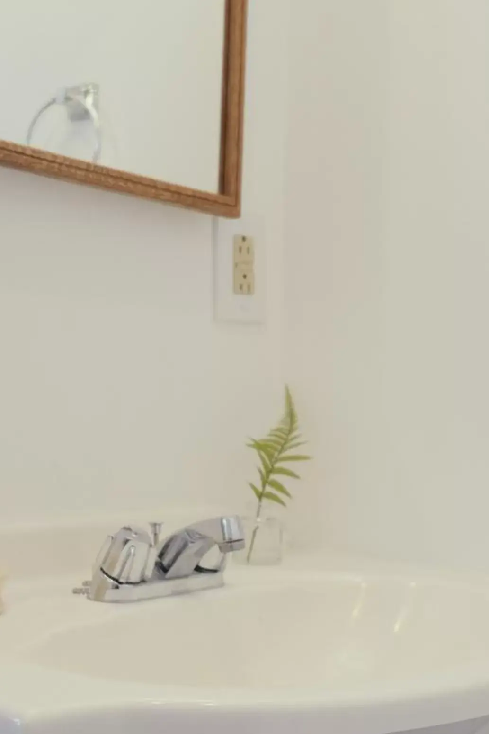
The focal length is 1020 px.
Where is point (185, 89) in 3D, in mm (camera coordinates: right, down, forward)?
(-72, -340, 1264)

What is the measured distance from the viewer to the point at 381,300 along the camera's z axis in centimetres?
128

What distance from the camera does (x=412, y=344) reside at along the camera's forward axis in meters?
1.24

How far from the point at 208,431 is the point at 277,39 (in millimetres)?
547

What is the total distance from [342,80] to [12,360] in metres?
0.59

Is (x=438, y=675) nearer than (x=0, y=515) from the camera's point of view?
Yes

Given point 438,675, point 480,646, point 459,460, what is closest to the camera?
point 438,675

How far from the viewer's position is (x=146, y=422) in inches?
47.9

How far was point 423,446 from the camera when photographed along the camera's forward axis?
1226 millimetres

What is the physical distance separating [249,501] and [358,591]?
0.26 meters

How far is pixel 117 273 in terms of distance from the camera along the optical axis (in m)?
1.18

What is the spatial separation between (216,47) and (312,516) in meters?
0.61

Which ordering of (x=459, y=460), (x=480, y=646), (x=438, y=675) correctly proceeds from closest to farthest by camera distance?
(x=438, y=675) < (x=480, y=646) < (x=459, y=460)

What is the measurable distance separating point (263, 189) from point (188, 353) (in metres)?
0.27

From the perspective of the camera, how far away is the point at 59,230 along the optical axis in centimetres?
112

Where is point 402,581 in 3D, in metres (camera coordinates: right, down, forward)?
(0.17, 0.24, 1.11)

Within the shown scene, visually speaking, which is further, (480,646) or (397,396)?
(397,396)

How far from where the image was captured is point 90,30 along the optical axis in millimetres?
1161

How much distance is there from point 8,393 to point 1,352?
0.14 feet

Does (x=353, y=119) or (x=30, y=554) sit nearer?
(x=30, y=554)

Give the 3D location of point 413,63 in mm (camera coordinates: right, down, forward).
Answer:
(211, -377, 1263)

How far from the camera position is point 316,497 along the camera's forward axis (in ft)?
4.36

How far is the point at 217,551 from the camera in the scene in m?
1.08
